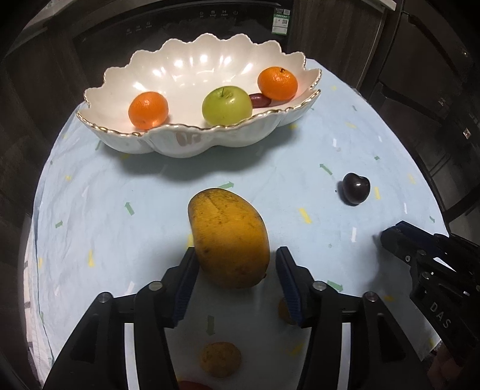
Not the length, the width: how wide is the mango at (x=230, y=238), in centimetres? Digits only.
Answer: 4.6
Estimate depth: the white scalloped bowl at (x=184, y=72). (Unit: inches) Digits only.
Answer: 9.3
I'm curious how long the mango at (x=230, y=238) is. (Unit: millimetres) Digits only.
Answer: 67
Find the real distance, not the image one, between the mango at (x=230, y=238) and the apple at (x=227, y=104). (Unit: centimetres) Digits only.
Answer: 11.4
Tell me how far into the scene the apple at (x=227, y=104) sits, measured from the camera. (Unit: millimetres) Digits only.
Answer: 145
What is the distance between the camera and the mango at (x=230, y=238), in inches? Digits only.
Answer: 4.1
